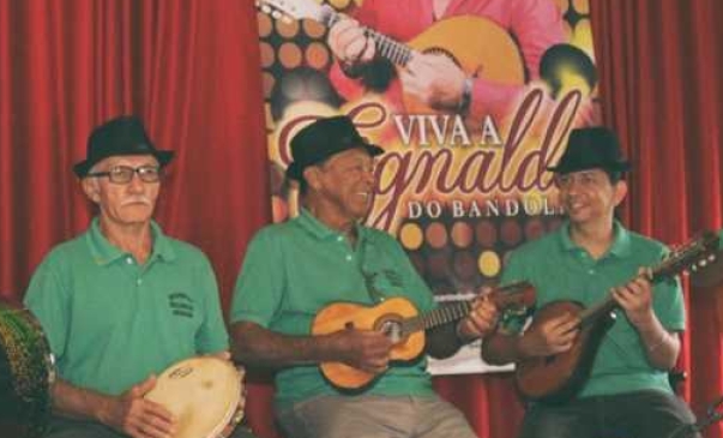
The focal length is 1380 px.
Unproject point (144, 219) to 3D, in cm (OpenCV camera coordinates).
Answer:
(-66, 0, 419)

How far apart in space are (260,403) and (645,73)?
6.80 ft

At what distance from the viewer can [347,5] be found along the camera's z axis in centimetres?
507

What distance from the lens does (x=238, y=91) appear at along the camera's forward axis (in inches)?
194

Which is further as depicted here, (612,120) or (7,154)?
(612,120)

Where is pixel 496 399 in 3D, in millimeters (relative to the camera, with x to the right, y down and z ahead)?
(508, 675, 5152)

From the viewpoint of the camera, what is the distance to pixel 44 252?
15.1ft

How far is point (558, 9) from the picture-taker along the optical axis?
540 cm

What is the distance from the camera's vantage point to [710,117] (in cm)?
563

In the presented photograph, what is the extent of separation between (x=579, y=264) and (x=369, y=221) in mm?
826

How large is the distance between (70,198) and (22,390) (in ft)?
4.01

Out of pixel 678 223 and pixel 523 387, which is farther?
pixel 678 223

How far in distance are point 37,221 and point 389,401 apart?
1378 mm

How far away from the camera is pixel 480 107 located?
5.23 metres

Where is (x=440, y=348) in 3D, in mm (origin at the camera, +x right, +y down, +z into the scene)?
(247, 405, 4297)

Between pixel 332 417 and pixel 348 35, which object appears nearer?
pixel 332 417

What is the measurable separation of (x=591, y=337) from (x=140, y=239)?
144cm

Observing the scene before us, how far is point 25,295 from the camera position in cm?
412

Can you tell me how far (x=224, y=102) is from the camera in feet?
16.1

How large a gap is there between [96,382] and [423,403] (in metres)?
0.98

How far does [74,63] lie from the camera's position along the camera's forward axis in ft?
15.4
